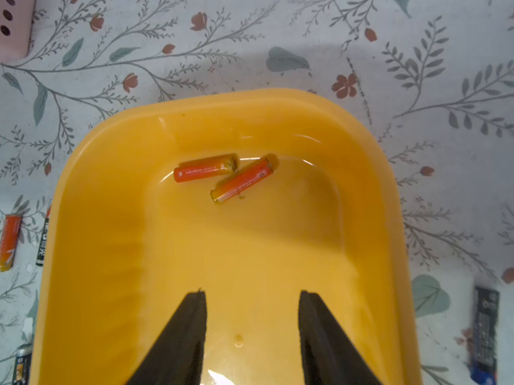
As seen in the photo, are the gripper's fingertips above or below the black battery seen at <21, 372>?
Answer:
Above.
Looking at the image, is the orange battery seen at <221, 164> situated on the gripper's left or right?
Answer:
Left.
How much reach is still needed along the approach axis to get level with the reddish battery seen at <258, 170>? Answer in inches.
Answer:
3.4 inches.
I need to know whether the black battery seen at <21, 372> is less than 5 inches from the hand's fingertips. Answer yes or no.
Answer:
No.
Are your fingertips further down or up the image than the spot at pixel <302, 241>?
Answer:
Down.
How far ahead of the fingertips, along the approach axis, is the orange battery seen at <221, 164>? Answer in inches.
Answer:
3.7 inches.
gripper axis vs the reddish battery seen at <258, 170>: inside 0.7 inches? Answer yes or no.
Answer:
Yes.
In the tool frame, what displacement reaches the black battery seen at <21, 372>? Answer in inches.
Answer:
Left: 6.9 inches, down: 5.4 inches, forward: 1.9 inches.
